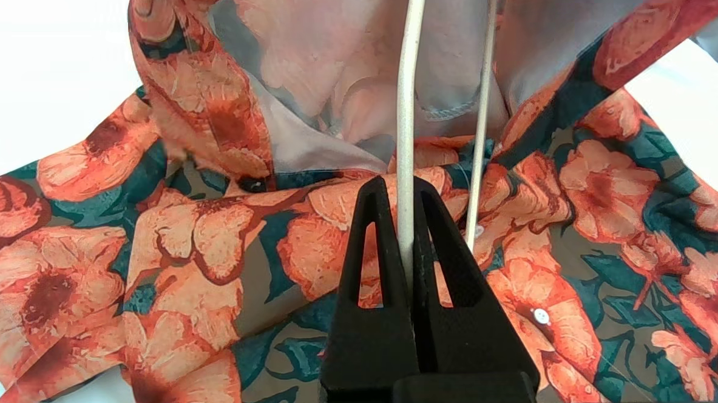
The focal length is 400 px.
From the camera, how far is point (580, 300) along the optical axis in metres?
0.323

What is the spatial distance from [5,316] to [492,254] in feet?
1.143

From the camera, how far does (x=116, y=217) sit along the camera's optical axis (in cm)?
29.2

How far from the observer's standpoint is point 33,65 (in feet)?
1.172

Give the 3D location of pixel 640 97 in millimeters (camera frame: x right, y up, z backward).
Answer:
(338, 126, -465)

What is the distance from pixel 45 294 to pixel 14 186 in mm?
95

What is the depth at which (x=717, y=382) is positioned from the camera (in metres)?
0.320

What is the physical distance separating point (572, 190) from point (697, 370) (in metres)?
0.178

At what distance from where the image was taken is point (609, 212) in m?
0.375

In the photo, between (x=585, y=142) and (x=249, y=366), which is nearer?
(x=249, y=366)

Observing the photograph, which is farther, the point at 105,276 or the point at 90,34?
the point at 90,34

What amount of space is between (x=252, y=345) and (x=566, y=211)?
0.976ft

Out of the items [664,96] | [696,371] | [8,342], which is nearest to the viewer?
[8,342]

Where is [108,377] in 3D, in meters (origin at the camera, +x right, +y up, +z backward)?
(-0.158, -0.112, -0.244)

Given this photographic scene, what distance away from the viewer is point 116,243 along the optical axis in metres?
0.282

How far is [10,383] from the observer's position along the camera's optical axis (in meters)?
0.230

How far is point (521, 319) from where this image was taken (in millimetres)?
305

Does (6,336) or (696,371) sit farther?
(696,371)

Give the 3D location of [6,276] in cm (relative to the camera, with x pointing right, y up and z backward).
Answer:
(-23.6, -5.0, -25.9)

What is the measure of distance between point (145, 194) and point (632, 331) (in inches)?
16.12

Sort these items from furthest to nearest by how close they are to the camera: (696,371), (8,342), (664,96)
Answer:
(664,96) → (696,371) → (8,342)

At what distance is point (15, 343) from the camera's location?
24.0cm

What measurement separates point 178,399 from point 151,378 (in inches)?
0.85
